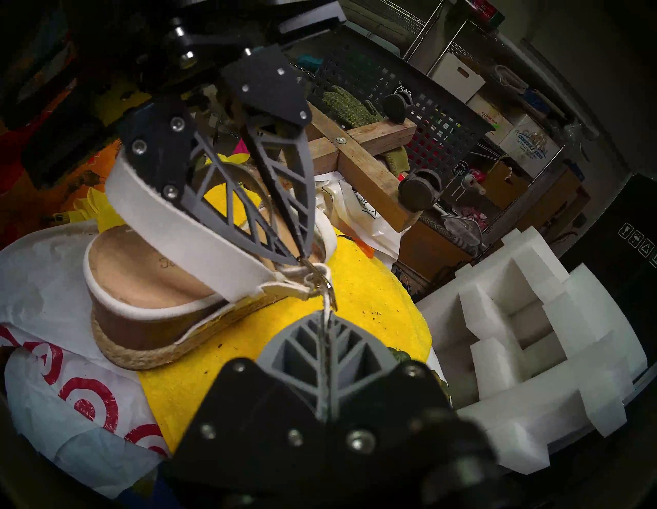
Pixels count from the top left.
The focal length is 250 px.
How far would I have to move to get from the surface at (533, 201) to the shoe @ (143, 276) in a straight line? Answer in centimeters.
297.4

The yellow towel @ (226, 346) — depth? Answer in centimeters.
17.1

For this image, determine the depth of the shoe @ (143, 276). Answer in centimeters.
9.5

How far does the camera sit from the surface at (216, 364)? Answer in centimeters.
16.1

What distance separates the surface at (415, 59) from the camera? Answer in centimeters.
183.5

What distance separates the surface at (260, 251) from the camera? Answer in centimeters.
11.3

How far away does the surface at (533, 201) sit from the point where this was shot? Answer in centimeters.
214.6

Which is closer to where the photo was taken from, the surface at (557, 206) or the surface at (468, 255)?
surface at (468, 255)

